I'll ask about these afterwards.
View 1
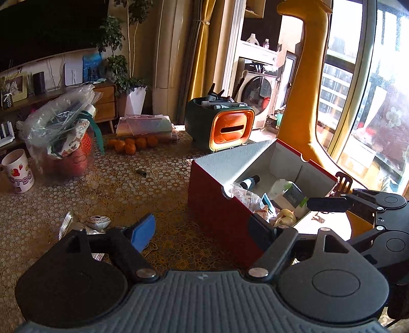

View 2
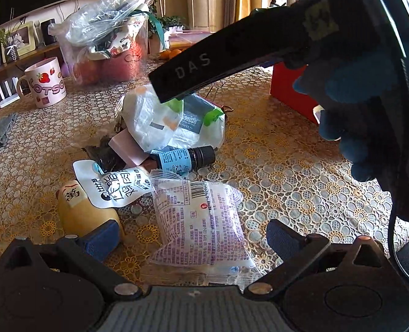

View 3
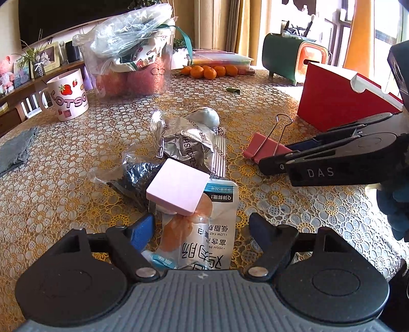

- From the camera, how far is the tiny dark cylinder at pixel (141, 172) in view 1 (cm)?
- 47.7 cm.
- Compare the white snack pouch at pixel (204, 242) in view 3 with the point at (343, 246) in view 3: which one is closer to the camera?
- The point at (343, 246) in view 3.
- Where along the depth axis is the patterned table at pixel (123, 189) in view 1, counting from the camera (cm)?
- 42.1 cm.
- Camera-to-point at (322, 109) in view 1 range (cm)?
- 222.4 cm.
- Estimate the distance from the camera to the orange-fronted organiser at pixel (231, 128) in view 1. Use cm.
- 58.1 cm.
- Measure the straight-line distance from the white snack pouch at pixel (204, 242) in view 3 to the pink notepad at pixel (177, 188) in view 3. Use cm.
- 4.8 cm.
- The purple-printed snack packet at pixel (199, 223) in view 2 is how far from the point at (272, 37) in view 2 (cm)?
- 11.7 cm.
